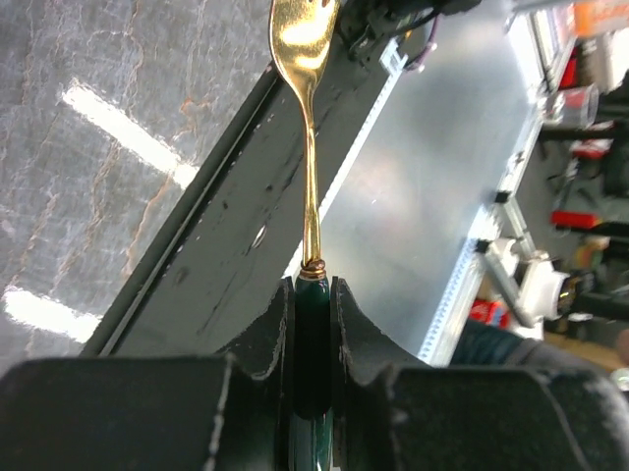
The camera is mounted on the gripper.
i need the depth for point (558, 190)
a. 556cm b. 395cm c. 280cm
b.
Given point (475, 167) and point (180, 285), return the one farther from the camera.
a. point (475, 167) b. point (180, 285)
a.
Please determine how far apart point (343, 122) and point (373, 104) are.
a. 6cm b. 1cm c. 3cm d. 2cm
a.
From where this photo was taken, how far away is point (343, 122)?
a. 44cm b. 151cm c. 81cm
a.
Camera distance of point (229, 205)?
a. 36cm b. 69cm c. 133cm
a.
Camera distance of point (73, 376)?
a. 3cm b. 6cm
a.
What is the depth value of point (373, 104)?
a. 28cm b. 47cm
b.
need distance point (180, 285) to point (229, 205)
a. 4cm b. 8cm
b.
